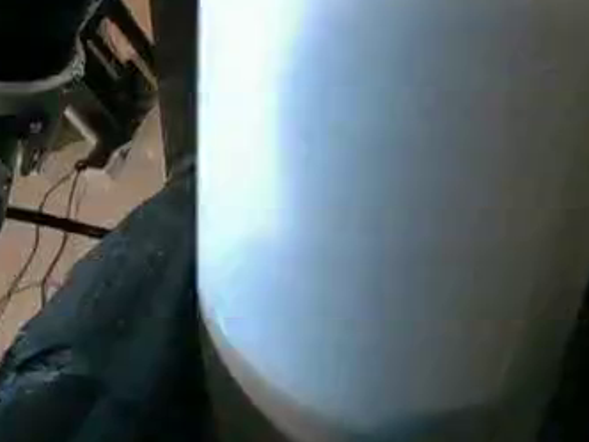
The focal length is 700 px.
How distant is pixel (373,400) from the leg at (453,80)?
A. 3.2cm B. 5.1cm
A
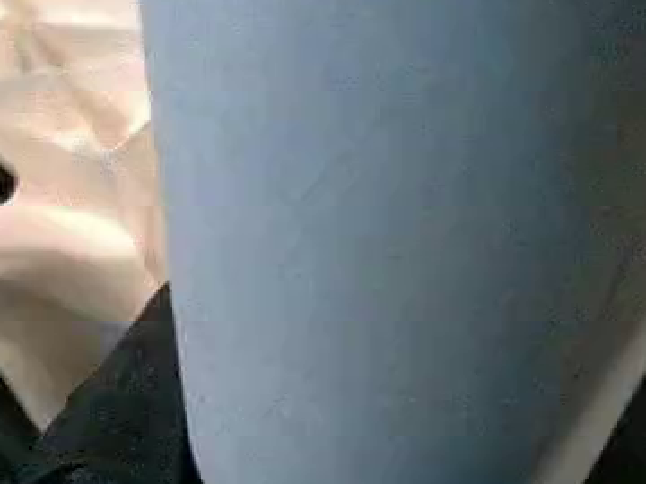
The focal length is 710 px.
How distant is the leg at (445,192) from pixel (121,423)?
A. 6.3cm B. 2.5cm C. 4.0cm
C
